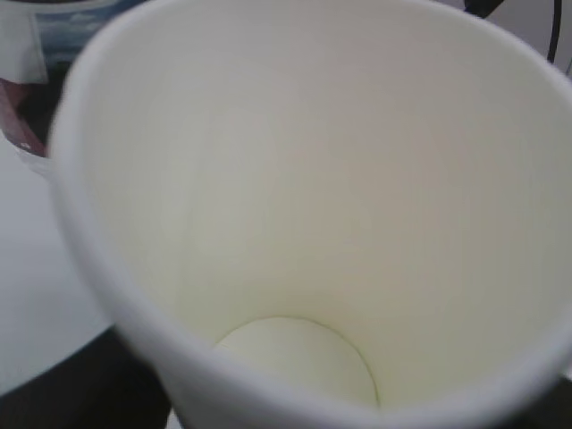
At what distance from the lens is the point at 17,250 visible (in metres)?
0.316

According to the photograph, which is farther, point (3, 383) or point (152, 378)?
point (3, 383)

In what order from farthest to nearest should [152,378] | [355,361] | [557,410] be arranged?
[355,361], [152,378], [557,410]

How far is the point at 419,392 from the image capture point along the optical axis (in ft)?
0.343

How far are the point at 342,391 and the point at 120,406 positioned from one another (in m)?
0.094

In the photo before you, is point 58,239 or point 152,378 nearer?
point 152,378

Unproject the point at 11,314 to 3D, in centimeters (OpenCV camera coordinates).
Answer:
(-16.9, 7.0, 27.3)

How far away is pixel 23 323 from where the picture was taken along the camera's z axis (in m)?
0.267

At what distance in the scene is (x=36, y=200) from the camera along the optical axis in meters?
0.361

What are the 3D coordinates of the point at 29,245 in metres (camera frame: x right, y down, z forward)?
(-0.185, 0.033, 0.320)

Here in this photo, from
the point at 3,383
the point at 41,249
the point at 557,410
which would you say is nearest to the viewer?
the point at 557,410

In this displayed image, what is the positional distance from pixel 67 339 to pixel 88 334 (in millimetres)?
12

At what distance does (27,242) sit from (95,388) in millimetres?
295

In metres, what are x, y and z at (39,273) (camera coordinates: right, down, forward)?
(-0.166, 0.049, 0.298)

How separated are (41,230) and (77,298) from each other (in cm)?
8.2

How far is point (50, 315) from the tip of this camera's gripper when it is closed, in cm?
21.4

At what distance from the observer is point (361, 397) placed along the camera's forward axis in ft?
0.487

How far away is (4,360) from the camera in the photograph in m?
0.250

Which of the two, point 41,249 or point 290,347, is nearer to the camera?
point 290,347

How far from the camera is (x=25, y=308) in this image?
276 mm

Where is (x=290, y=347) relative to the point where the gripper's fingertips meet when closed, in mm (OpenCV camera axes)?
(-1, 23, 43)

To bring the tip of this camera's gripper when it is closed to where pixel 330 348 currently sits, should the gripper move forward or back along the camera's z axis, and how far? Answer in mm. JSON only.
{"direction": "forward", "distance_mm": 42}

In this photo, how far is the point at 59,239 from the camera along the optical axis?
12.70 inches

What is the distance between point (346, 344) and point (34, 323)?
20.4 cm

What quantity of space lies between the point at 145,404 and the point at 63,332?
20.5 centimetres

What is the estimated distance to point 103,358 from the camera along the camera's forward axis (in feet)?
0.268

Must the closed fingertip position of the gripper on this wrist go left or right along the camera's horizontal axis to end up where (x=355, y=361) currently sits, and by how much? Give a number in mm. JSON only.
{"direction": "right", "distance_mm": 23}
